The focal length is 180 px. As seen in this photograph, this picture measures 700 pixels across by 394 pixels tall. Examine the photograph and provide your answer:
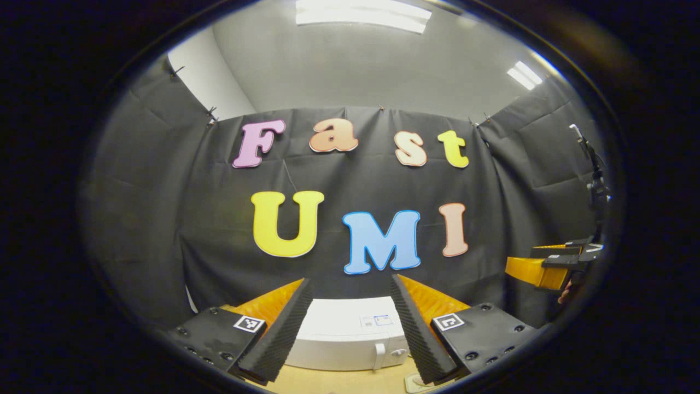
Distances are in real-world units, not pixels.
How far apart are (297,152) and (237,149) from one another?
40.2cm

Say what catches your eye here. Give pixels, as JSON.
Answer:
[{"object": "wooden table", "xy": [339, 381]}, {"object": "white microwave", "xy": [344, 334]}]

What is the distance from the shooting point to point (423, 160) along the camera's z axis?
91.2 centimetres

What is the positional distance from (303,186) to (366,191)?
30.2cm

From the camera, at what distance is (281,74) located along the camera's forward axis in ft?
5.46

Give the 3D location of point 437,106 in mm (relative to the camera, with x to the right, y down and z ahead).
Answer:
(1353, -1643, 2111)

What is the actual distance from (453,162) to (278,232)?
107.1 centimetres

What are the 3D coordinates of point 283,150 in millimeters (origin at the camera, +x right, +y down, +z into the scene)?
(-366, -307, 876)

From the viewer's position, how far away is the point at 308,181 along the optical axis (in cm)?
81.9

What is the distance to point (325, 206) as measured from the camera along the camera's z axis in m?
0.79

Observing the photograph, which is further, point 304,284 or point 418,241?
point 418,241

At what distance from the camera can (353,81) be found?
1853 mm

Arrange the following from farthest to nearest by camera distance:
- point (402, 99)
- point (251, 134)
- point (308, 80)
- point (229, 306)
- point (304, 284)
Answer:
point (402, 99) > point (308, 80) > point (251, 134) > point (229, 306) > point (304, 284)

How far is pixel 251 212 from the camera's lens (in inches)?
28.63

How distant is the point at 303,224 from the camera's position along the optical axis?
0.73m

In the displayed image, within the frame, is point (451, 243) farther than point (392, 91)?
No

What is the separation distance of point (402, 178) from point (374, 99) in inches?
80.14

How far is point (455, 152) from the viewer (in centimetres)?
95.6
